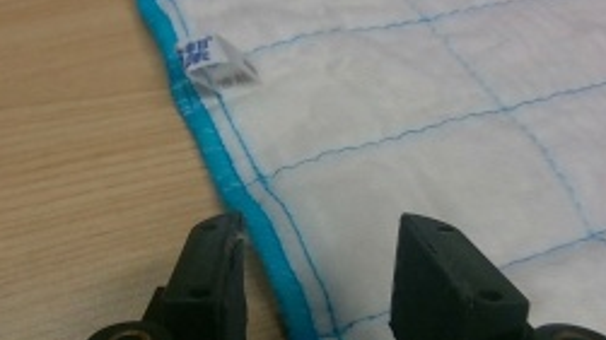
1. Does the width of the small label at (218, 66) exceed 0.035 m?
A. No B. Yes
A
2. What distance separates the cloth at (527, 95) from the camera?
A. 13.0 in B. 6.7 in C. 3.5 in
B
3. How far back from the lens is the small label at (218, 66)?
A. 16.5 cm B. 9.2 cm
A
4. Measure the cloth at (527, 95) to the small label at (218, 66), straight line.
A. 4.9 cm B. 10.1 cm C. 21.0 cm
B
